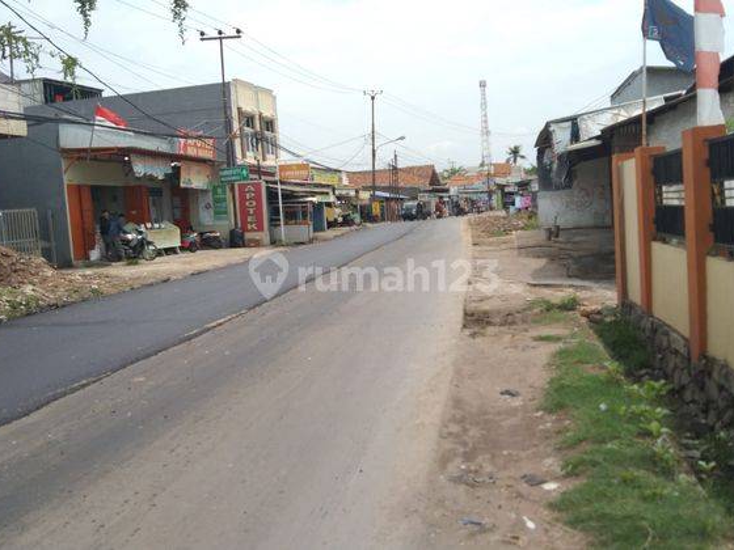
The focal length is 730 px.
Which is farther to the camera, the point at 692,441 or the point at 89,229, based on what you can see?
the point at 89,229

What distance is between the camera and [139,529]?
431 cm

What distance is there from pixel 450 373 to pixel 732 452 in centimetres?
335

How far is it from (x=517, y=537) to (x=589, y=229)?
2460 centimetres

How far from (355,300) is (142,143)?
18703mm

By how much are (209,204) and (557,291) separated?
2554cm

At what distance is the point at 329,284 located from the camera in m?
16.4

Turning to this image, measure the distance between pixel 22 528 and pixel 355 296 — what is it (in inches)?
397

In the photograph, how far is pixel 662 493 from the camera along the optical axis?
4.26m

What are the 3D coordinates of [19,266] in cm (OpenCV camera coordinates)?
(-864, -21, 1823)

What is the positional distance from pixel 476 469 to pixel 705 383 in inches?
87.3

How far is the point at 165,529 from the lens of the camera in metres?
4.30

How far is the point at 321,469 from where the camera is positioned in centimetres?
519

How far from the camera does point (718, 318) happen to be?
18.8ft

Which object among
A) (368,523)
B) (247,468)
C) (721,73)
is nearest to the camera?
(368,523)

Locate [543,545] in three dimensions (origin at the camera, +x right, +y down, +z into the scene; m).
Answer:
(0.95, 1.46, 3.95)

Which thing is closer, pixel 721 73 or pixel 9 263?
pixel 721 73

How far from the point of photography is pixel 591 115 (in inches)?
860

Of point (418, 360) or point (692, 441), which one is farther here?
point (418, 360)

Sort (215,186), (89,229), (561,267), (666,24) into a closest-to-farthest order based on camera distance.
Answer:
(666,24) < (561,267) < (89,229) < (215,186)

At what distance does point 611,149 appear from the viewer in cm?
2092

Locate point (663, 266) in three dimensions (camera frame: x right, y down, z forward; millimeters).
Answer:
(3142, -90, 7714)

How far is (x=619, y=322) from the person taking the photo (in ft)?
32.0
